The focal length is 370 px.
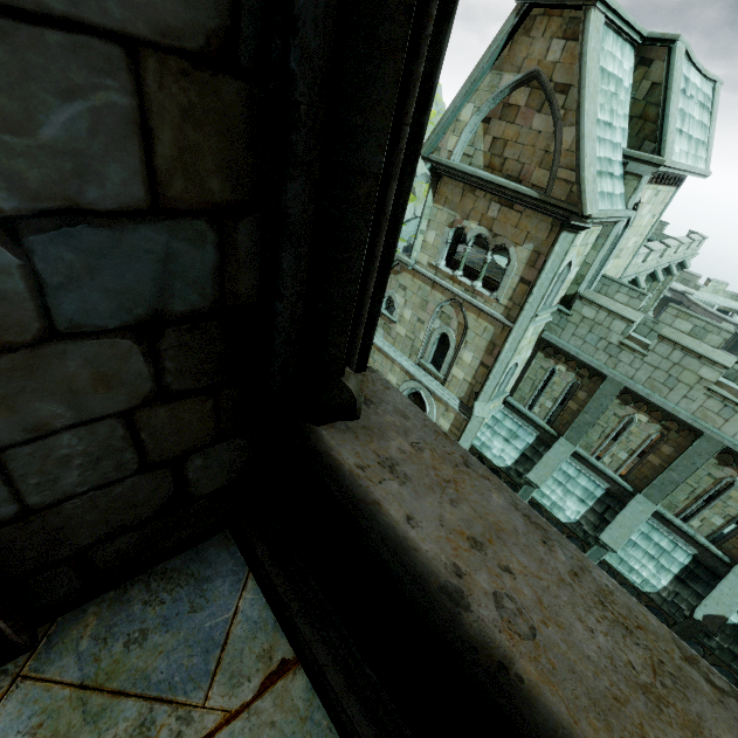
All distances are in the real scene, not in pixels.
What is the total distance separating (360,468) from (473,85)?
1448 cm

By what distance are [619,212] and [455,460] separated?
44.8 ft

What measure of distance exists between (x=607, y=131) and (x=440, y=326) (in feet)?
27.4

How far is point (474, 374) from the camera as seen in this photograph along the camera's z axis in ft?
51.0

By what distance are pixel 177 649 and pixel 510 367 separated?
1607 centimetres

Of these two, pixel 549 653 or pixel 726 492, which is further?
pixel 726 492

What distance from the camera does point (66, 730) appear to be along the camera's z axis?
1.33 metres

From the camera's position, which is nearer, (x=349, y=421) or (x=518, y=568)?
(x=518, y=568)

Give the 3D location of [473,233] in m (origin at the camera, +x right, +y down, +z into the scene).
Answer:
(3.87, -5.03, 13.89)

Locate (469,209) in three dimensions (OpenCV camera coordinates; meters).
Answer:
(3.70, -5.83, 13.74)

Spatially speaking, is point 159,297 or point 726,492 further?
point 726,492

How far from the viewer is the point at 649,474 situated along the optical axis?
45.4 ft

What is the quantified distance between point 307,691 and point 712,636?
1779 centimetres

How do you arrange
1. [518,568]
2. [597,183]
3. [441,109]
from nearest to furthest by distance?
1. [518,568]
2. [597,183]
3. [441,109]

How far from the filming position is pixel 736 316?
3725 centimetres

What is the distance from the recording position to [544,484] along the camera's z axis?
52.6 feet

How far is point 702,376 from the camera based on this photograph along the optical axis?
11769 mm

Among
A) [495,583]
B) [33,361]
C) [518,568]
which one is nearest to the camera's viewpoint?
[33,361]

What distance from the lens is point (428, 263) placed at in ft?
51.9

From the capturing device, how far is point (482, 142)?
41.7 ft

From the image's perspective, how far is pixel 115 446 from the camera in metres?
1.27

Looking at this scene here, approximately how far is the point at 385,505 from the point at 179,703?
1.16m

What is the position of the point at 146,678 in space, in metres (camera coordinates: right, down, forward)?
(-0.88, 1.22, 1.48)
